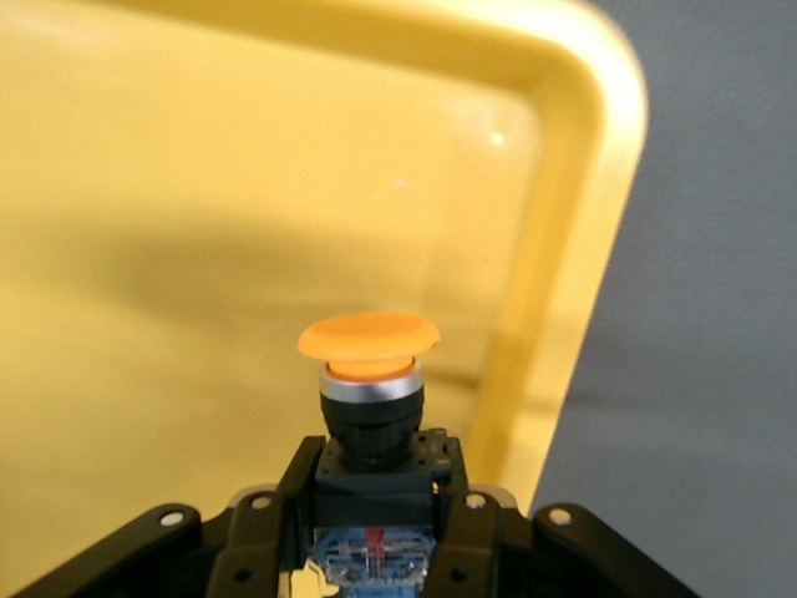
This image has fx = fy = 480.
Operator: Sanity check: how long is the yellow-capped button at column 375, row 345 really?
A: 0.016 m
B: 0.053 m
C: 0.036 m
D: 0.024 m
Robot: C
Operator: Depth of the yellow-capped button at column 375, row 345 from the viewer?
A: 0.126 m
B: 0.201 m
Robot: A
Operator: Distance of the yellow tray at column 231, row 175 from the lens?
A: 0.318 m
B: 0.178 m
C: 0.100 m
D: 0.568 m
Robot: B
